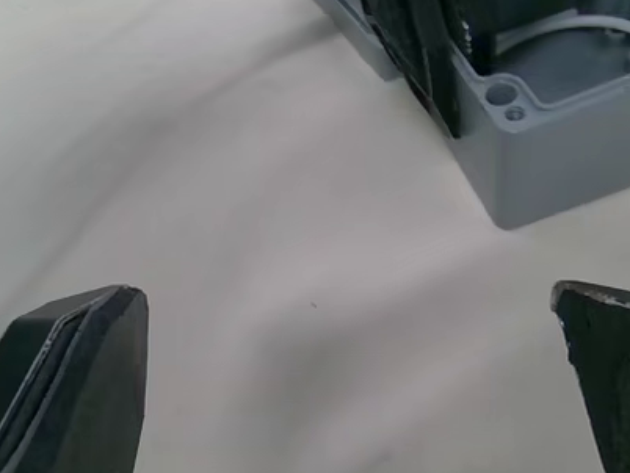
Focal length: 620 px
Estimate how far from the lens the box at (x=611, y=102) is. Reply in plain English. About 0.143 meters.
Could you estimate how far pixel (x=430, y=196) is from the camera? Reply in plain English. Roughly 0.186 meters.
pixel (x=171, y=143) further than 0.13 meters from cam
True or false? True
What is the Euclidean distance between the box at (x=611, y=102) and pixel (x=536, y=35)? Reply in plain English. Roughly 0.073 meters.
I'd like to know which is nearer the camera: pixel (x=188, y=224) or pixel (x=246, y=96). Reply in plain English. Pretty sure it's pixel (x=188, y=224).
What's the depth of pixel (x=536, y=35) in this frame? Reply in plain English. Roughly 0.207 meters from the viewpoint.
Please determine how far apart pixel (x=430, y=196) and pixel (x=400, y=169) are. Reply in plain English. About 0.015 meters, straight-line.
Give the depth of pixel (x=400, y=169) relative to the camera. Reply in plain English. Depth: 0.195 meters.
